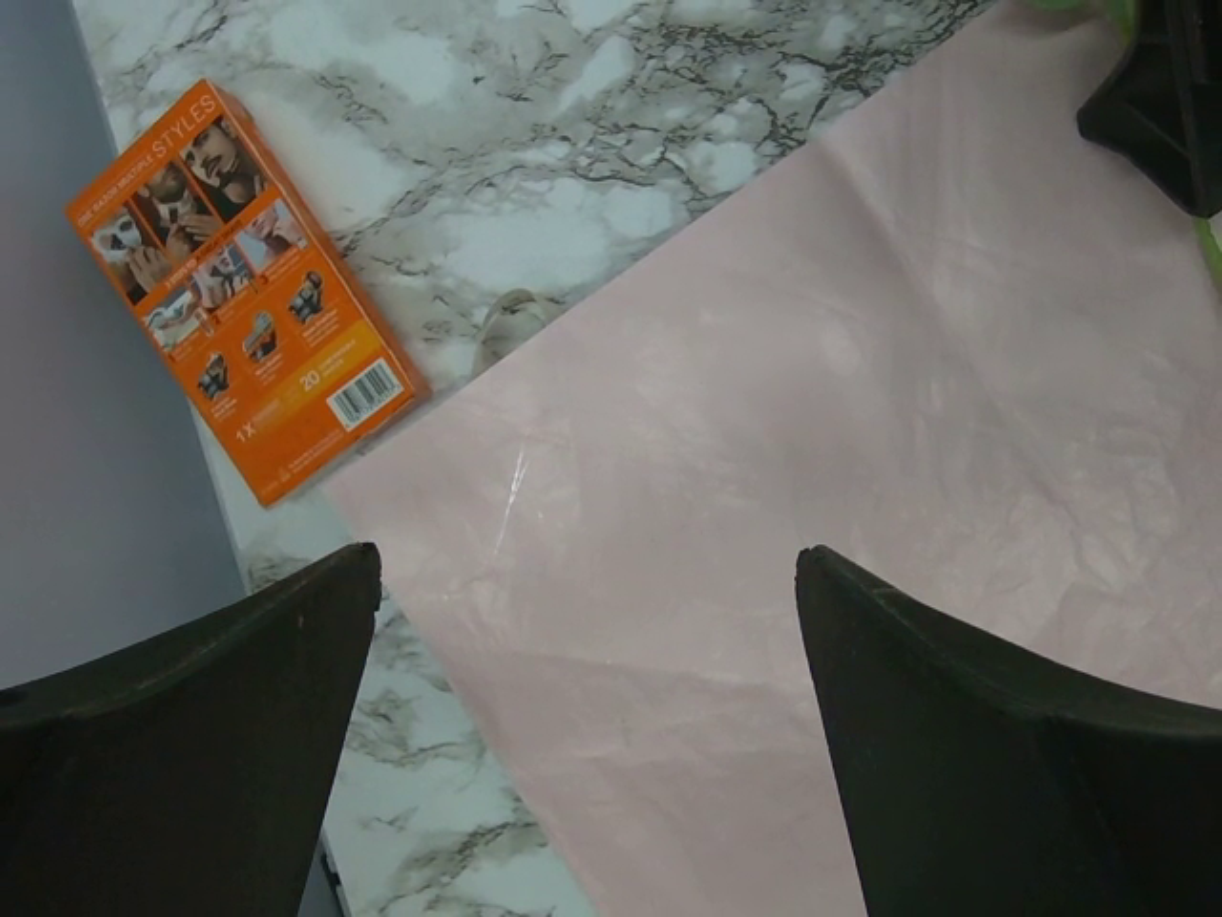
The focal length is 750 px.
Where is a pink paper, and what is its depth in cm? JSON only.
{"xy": [927, 358], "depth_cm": 32.4}
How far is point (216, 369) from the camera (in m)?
0.354
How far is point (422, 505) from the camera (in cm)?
34.0
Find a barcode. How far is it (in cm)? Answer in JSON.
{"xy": [375, 386], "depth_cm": 34.2}
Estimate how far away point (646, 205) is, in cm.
33.7
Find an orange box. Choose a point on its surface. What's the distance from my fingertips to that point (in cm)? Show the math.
Where the fingertips would meet: pixel (583, 562), depth ≈ 14.9 cm
Orange box: pixel (249, 300), depth ≈ 34.6 cm
Forward = object depth - fingertip depth = 34.6 - 14.9 = 19.7 cm
Right of the fingertips ≈ -16.5 cm
Down from the fingertips ≈ -9.6 cm
Total distance = √(forward² + right² + down²) = √(19.7² + (-16.5)² + (-9.6)²) = 27.4 cm
